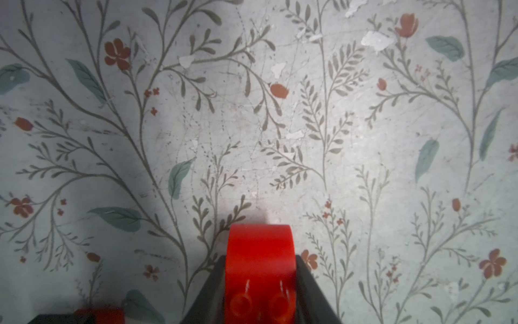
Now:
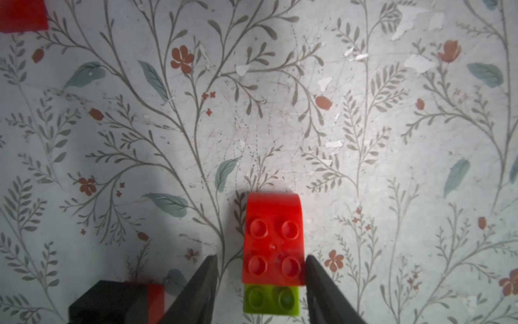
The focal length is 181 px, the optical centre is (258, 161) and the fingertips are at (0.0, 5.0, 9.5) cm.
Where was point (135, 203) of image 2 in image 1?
[80, 221]
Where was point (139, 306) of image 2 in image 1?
out of view
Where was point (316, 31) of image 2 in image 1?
[263, 13]
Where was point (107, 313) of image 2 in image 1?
out of view
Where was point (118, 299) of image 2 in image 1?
out of view
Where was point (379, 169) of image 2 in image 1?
[346, 157]
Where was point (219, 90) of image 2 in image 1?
[162, 86]
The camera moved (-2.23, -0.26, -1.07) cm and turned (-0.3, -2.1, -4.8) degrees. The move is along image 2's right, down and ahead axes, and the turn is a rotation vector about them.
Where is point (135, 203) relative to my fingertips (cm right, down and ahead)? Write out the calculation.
Match in image 1: (80, 221)
Lens distortion: small
With the camera's turn undone = (80, 221) rotated by (0.3, 2.1, 4.8) degrees = (89, 204)
Parallax in x = 89 - 135 = -46 px
Pixels from centre = 89 - 258 = -169 px
Depth = (focal length · move right - pixels from centre · move ahead) / parallax = (181 · (-2.23) - (-169) · (-1.07)) / (-46) = (-403.63 - 180.83) / (-46) = -584.46 / (-46) = 12.7 cm
Right of the camera ≈ -8.7 cm
Down from the camera ≈ 2.8 cm
Offset = (right, down, depth) - fingertips = (-8.7, 2.8, 12.7) - (0.0, 5.0, 9.5) = (-8.7, -2.2, 3.2) cm
Is that point where the fingertips would close? no
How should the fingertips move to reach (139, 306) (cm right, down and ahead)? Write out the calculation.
Match in image 1: out of view, so can't triangulate
Depth by eye ≈ 10.6 cm
Right of the camera ≈ -7.0 cm
Down from the camera ≈ 8.0 cm
Offset = (right, down, depth) - fingertips = (-7.0, 8.0, 10.6) - (0.0, 5.0, 9.5) = (-7.0, 3.0, 1.1) cm
Is that point where the fingertips would close? no
